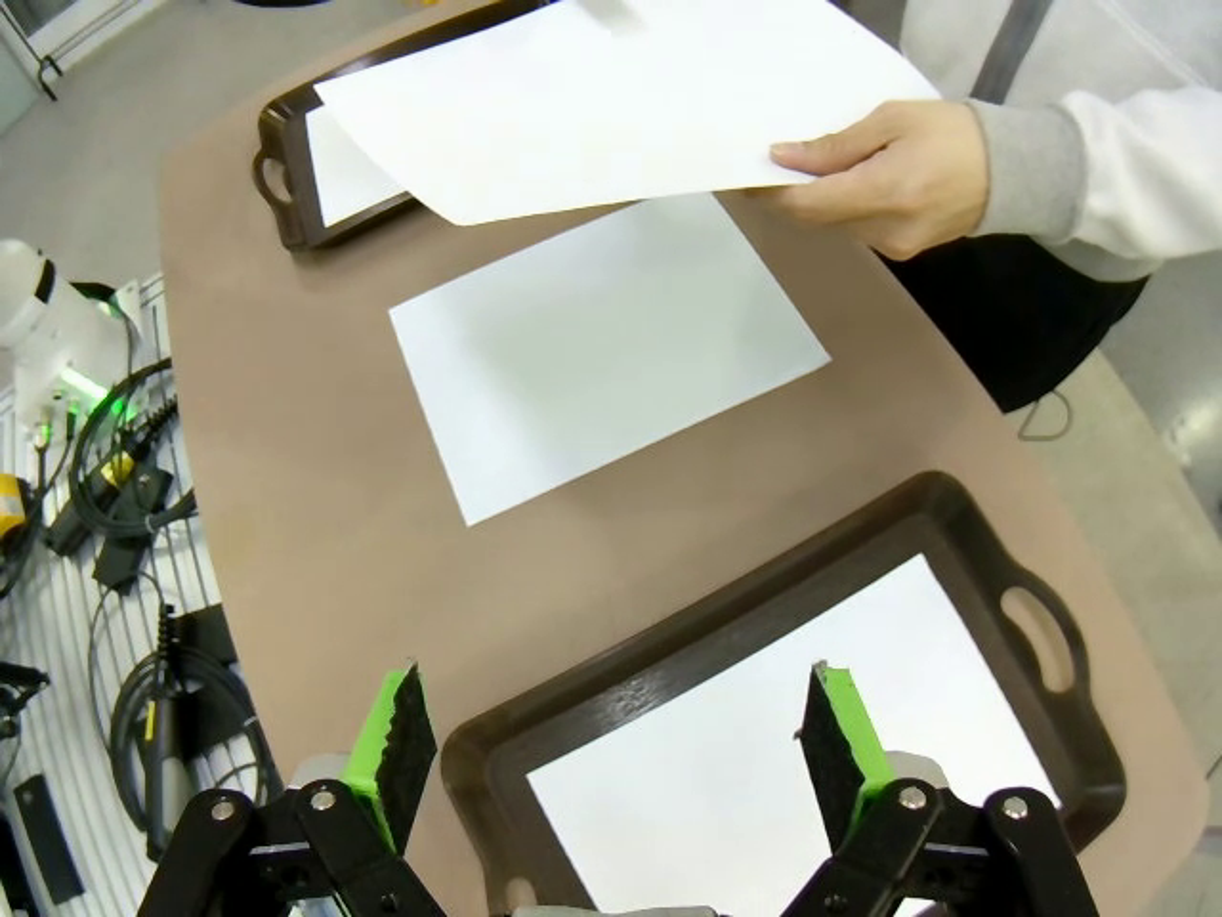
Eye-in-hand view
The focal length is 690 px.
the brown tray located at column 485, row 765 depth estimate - 16.0 in
